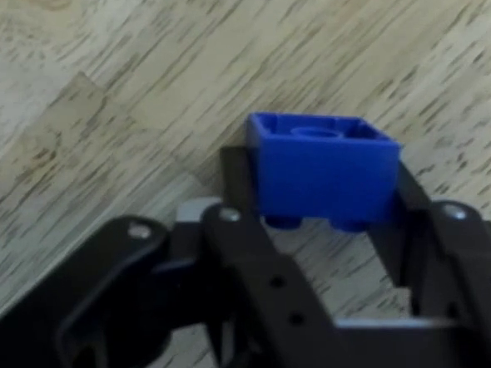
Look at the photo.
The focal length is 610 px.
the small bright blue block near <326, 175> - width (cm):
3
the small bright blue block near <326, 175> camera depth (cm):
14
